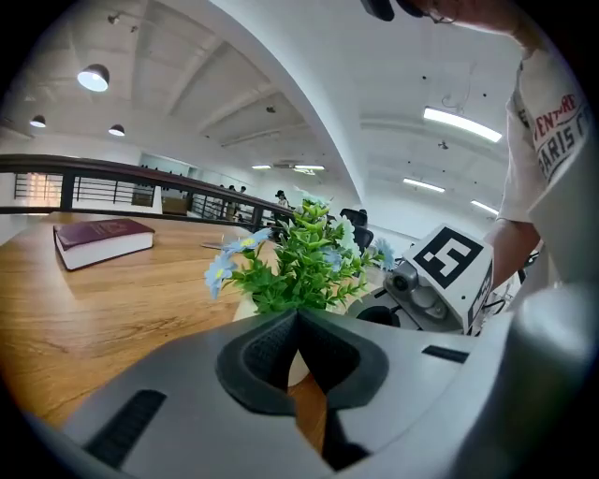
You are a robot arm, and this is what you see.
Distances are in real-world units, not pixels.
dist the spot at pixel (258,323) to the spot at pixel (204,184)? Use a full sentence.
A straight line from the spot at pixel (258,323) to the spot at pixel (204,184) would be 91.9 centimeters long.
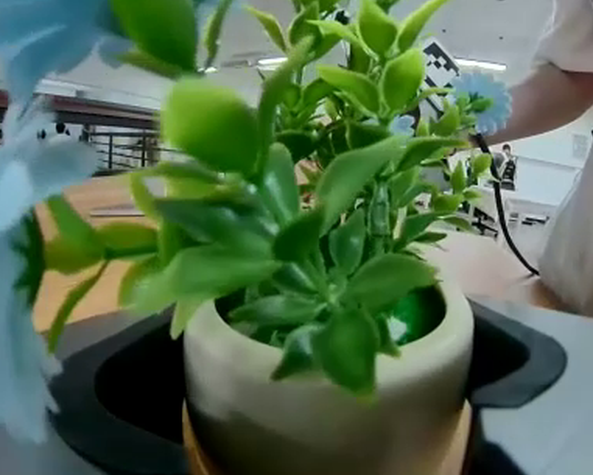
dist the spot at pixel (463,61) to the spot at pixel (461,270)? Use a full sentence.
A straight line from the spot at pixel (463,61) to the spot at pixel (461,270) would be 466.4 centimeters long.
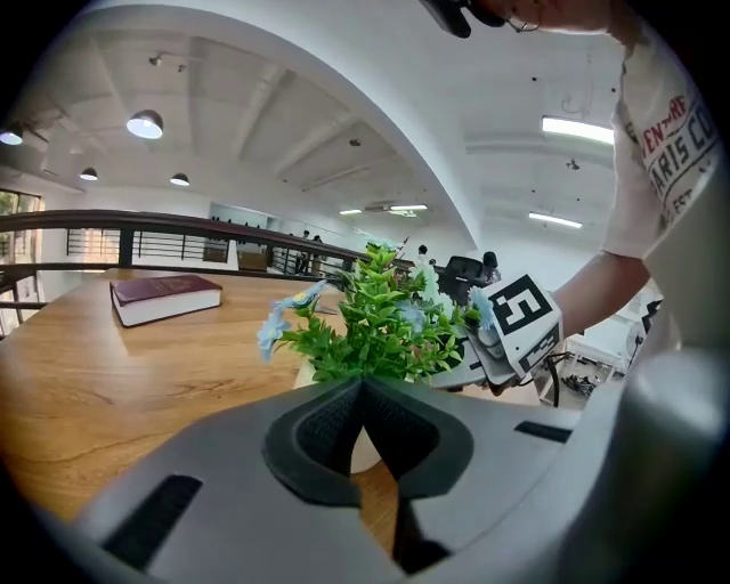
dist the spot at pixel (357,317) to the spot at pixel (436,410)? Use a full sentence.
A straight line from the spot at pixel (357,317) to the spot at pixel (436,410) would be 7.9 centimeters long.
